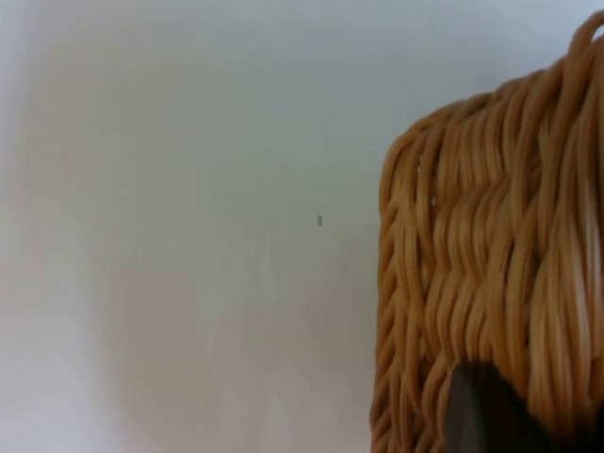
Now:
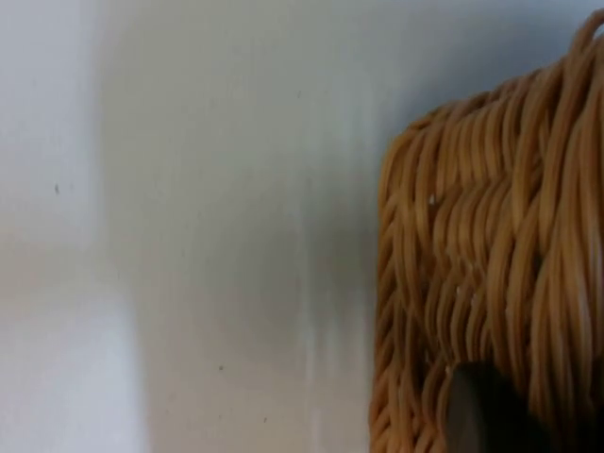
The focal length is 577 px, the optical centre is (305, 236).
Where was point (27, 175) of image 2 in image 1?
[202, 335]
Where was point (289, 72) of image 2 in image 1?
[361, 281]
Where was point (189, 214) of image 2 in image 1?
[289, 368]
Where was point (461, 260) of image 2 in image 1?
moved
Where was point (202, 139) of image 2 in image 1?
[303, 320]
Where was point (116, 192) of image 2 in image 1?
[248, 349]
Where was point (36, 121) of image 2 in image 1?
[212, 305]
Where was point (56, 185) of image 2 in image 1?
[216, 342]
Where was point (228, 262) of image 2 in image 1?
[311, 404]
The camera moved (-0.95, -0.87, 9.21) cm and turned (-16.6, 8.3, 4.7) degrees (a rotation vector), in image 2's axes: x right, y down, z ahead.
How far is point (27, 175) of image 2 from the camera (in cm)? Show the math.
Match in image 1: (202, 335)
Lens distortion: small
With the camera's turn undone = (202, 335) rotated by (16.6, -8.3, -4.7) degrees = (116, 179)
Parallax in x = 116 − 27 = 89 px
Pixels from centre = 116 − 305 = -189 px
Depth = (focal length × move right − pixels from centre × move ahead) / parallax = (577 × (-0.95) − (-189) × 9.21) / 89 = (-548.15 − (-1740.69)) / 89 = 1192.54 / 89 = 13.4 cm
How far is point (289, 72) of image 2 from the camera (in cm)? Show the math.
Match in image 1: (361, 281)
Lens distortion: small
With the camera's turn undone = (361, 281) rotated by (16.6, -8.3, -4.7) degrees = (274, 111)
Parallax in y = 111 − 72 = 39 px
Pixels from centre = 111 − 236 = -125 px
Depth = (focal length × move down − pixels from centre × move ahead) / parallax = (577 × (-0.87) − (-125) × 9.21) / 39 = (-501.99 − (-1151.25)) / 39 = 649.26 / 39 = 16.6 cm
